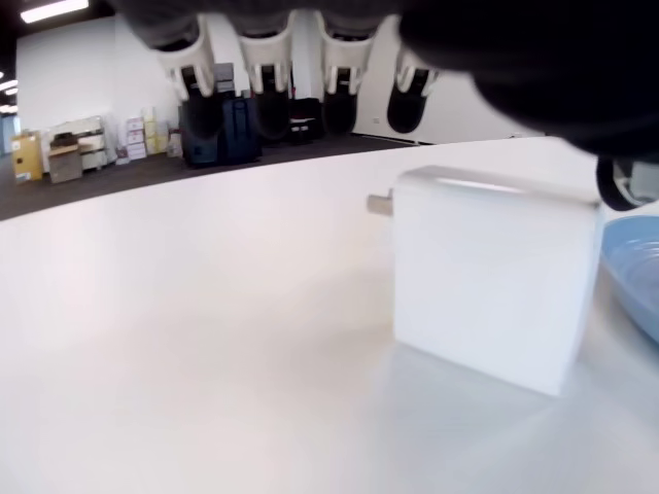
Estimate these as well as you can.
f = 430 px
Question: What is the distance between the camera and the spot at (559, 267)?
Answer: Roughly 9.6 centimeters from the viewpoint.

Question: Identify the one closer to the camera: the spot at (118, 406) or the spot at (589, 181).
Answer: The spot at (118, 406) is closest.

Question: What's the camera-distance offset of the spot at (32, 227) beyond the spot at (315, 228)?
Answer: Roughly 4.8 centimeters.

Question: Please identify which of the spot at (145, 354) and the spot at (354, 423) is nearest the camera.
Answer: I'd say the spot at (354, 423).

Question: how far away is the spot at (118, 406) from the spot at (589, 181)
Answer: Roughly 45.0 centimeters in a straight line.

